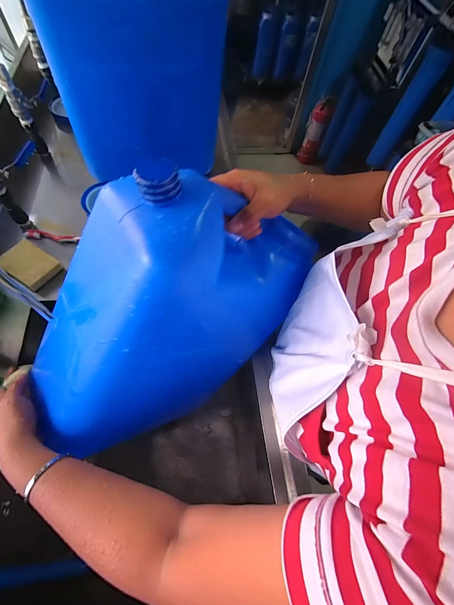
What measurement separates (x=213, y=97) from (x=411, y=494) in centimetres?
68.3

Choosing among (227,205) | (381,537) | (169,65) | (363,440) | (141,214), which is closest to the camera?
(381,537)

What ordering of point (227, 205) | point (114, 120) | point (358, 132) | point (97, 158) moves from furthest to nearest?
point (358, 132)
point (97, 158)
point (114, 120)
point (227, 205)

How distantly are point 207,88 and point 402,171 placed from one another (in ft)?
1.398

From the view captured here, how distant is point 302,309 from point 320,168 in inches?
87.60

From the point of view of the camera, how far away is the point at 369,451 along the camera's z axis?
0.607 feet

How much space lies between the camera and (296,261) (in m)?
0.379

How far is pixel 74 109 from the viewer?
50.3 centimetres

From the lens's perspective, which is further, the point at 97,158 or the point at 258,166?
the point at 258,166

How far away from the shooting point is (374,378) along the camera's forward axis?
0.670ft

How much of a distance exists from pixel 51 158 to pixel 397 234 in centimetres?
86.1

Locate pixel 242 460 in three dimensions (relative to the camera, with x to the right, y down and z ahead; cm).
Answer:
(4.0, 43.2, 74.7)

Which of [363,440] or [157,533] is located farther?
[157,533]

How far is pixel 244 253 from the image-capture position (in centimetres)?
35.7

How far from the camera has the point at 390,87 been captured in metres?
1.448

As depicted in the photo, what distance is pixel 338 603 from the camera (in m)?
0.153

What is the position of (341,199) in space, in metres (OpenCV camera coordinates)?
(0.162, -0.148, 0.381)

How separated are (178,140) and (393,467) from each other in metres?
0.692

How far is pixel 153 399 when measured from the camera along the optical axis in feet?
1.190

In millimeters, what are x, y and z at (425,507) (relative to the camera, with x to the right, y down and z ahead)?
(103, 107, 146)

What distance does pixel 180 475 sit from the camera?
28.35 inches

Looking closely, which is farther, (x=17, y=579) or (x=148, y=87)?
(x=148, y=87)

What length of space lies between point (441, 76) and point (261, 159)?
1.247 metres
